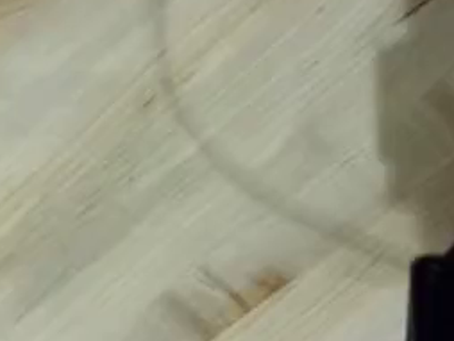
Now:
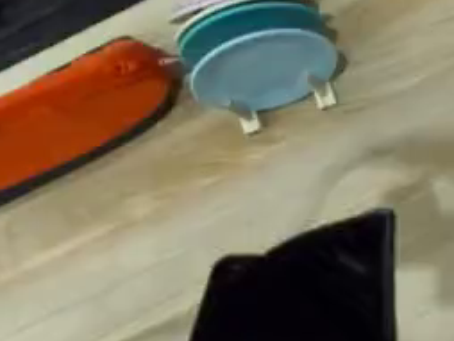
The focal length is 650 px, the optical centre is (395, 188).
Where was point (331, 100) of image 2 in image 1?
out of view
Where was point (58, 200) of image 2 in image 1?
out of view
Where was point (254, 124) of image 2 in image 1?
out of view
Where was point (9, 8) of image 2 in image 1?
out of view
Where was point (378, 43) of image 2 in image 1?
out of view
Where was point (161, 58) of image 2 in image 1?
out of view
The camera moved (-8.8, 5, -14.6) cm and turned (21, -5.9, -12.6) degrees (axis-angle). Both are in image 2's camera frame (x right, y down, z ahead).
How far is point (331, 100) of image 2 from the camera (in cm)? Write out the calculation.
Match in image 1: out of view, so can't triangulate
Estimated depth ≈ 55.5 cm
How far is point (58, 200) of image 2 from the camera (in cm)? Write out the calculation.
Match in image 1: out of view, so can't triangulate
Estimated depth ≈ 58.3 cm
